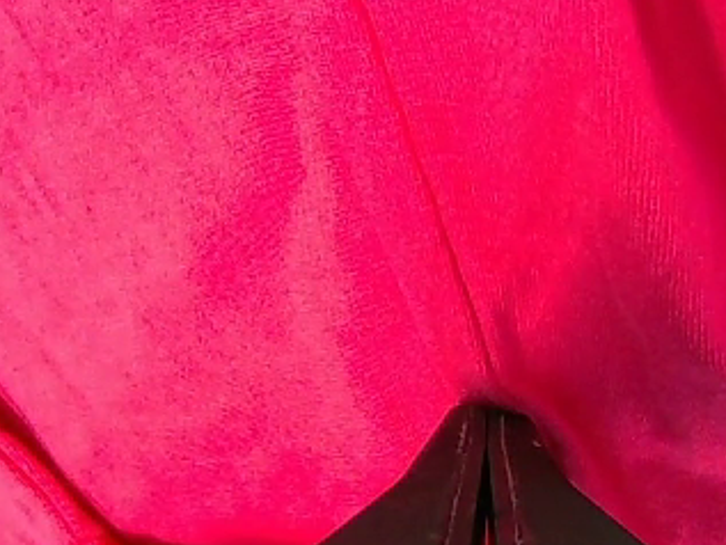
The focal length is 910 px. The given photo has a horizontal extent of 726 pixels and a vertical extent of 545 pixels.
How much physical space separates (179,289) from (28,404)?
0.171ft

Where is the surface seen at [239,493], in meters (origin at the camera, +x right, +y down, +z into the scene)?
(-0.023, 0.042, 0.173)

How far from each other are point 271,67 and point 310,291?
3.4cm

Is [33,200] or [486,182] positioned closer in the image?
[486,182]

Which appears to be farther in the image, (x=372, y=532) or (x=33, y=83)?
(x=33, y=83)

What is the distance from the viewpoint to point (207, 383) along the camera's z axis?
0.16m

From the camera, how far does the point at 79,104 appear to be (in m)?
0.14

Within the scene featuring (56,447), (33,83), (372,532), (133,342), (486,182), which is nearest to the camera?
(372,532)

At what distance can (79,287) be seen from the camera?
6.19 inches

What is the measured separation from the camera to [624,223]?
11.2cm

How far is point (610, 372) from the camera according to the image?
0.407 feet

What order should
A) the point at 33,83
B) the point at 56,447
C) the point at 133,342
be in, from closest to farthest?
the point at 33,83 → the point at 133,342 → the point at 56,447

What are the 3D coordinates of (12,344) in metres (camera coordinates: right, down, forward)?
(-0.063, 0.013, 0.173)

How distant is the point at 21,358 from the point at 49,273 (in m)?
0.02

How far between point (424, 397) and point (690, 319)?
0.04 meters

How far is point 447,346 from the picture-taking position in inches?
5.28

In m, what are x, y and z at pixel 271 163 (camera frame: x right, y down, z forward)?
(-0.012, -0.015, 0.130)

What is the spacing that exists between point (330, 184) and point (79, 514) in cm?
10.4

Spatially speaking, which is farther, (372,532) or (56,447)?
(56,447)

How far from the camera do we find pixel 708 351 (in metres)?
0.12

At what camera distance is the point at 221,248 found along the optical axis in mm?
141

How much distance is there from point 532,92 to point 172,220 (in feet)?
0.20

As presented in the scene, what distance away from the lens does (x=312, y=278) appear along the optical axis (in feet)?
0.45
